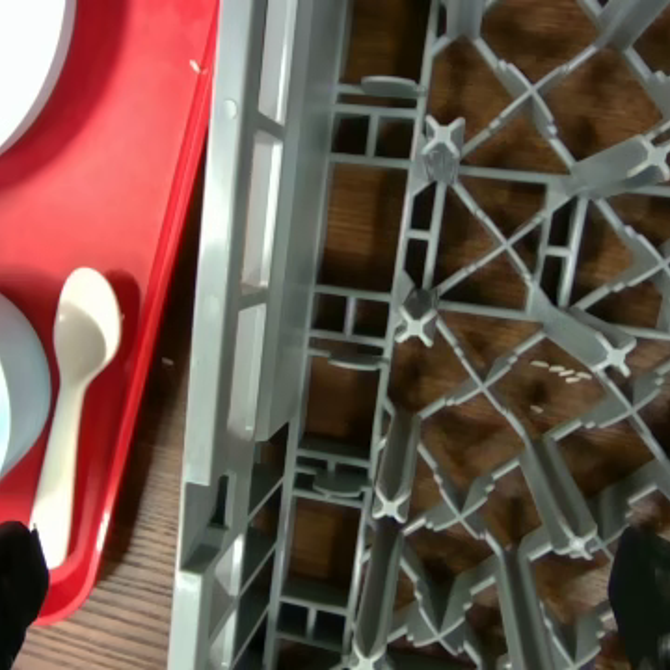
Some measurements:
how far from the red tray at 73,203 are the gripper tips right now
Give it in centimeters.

23.6 cm

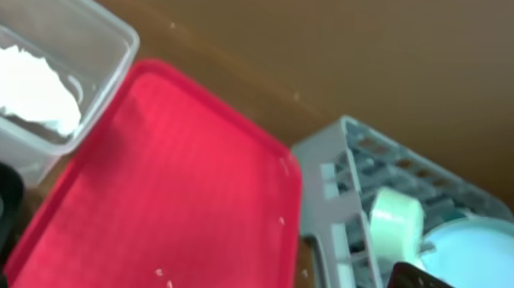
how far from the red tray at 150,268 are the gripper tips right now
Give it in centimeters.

32.6 cm

